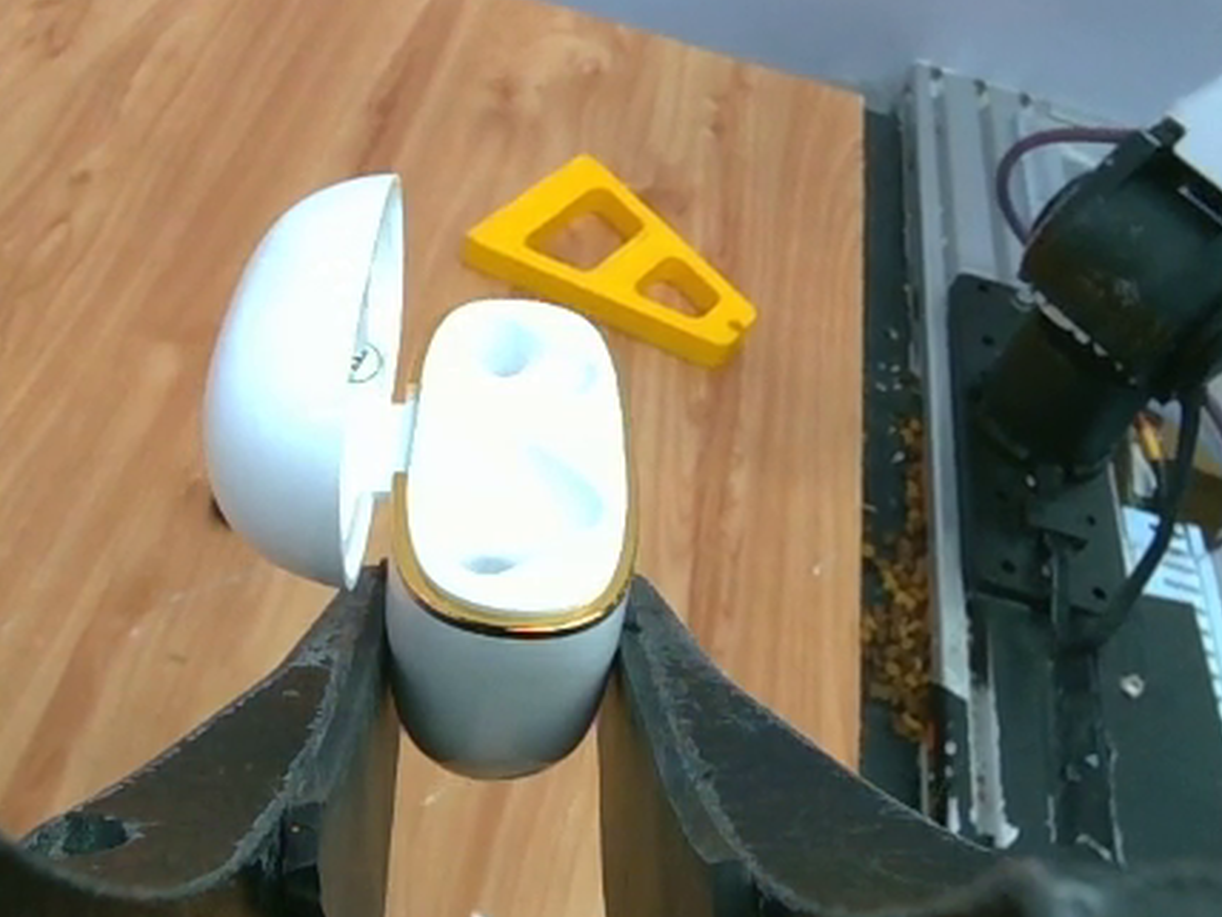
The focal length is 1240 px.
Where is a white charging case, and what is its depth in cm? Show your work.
Pixel: (489, 452)
Edges: (260, 246), (610, 657)
Apparent span = sqrt((610 - 260)^2 + (657 - 246)^2) = 540 px
Real span: about 5.1 cm
Depth = focal length * real span / apparent span = 1240 * 5.1 / 540 = 11.7 cm
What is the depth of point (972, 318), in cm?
60.9
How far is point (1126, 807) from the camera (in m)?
0.451
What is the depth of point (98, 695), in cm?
40.0
